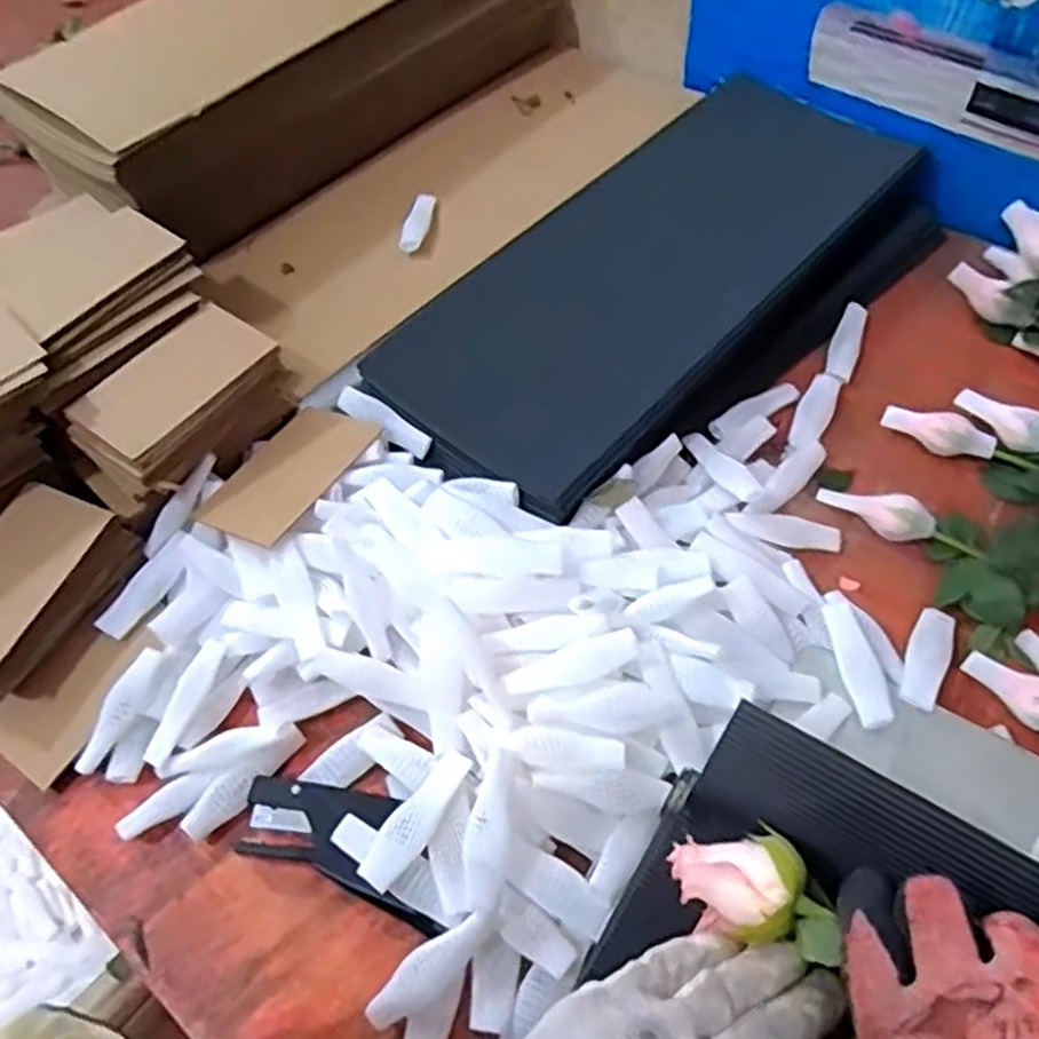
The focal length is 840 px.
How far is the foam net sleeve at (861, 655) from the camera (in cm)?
56.0
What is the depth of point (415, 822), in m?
0.487
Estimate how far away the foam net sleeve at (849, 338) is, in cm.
73.8
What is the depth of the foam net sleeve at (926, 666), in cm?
56.6
